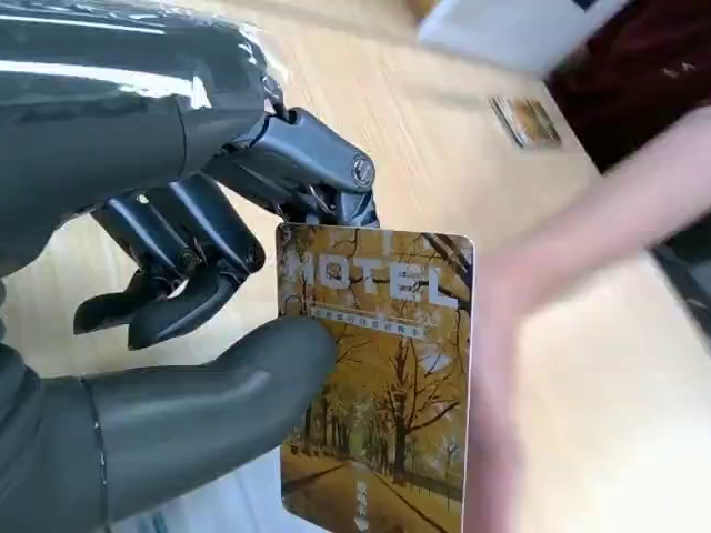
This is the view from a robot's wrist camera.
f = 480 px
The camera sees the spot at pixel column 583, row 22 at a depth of 47.8 cm.
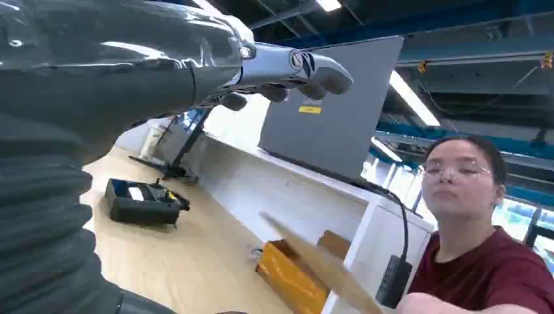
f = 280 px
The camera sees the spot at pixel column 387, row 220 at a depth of 40.3 cm.
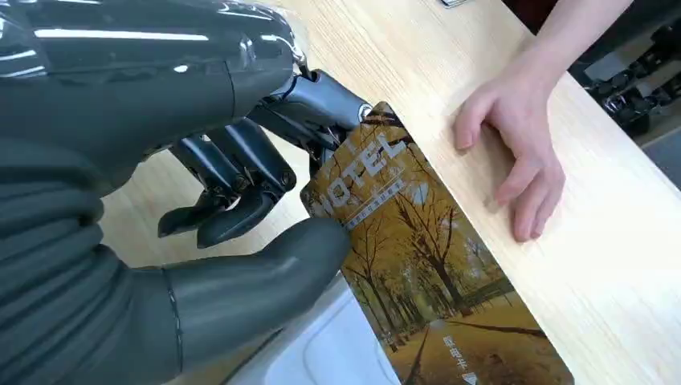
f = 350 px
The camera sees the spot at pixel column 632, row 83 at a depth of 175.3 cm.
